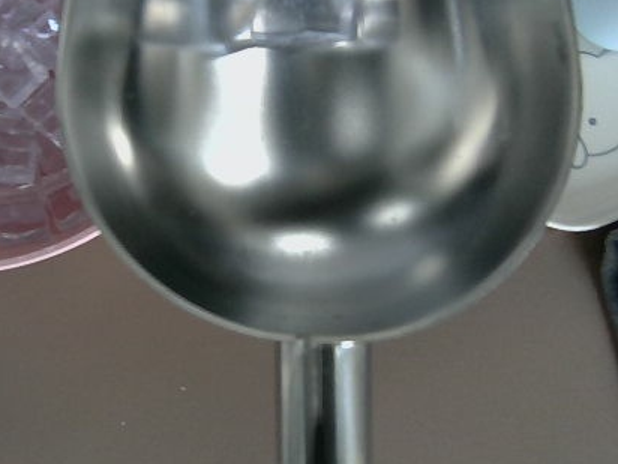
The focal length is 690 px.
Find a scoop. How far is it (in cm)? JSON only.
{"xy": [317, 194], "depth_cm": 13.1}
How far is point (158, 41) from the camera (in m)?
0.138
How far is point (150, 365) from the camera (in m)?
0.334
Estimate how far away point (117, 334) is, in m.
0.336
